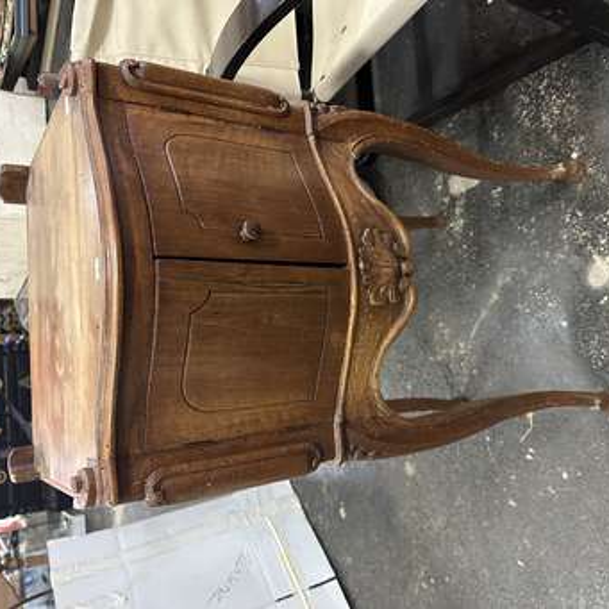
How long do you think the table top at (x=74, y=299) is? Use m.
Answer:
0.47 metres
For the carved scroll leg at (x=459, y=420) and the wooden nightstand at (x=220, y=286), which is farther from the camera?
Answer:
The carved scroll leg
